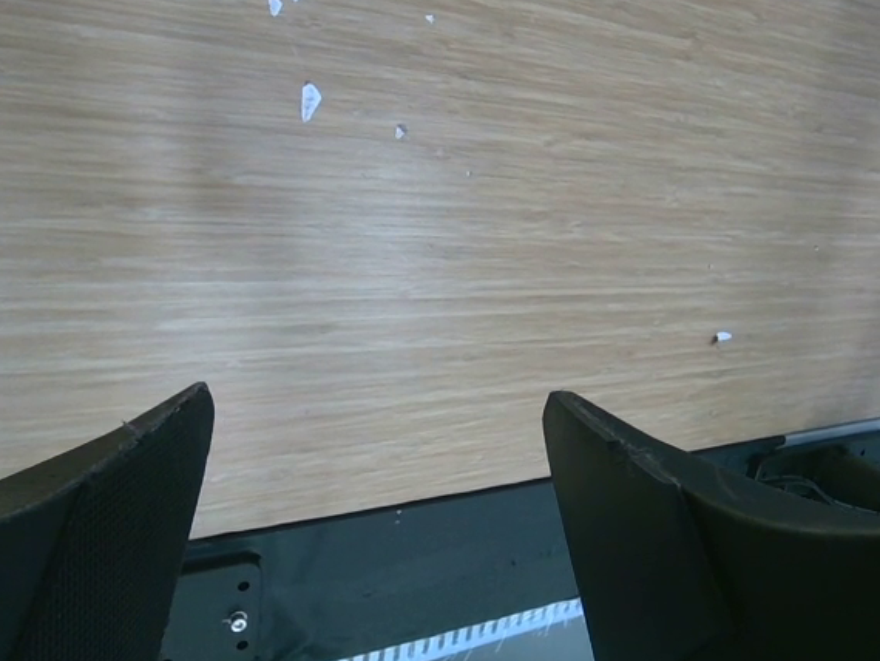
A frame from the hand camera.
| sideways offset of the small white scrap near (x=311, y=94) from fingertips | 3.4 centimeters to the left |
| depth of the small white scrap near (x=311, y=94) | 27.4 centimeters |
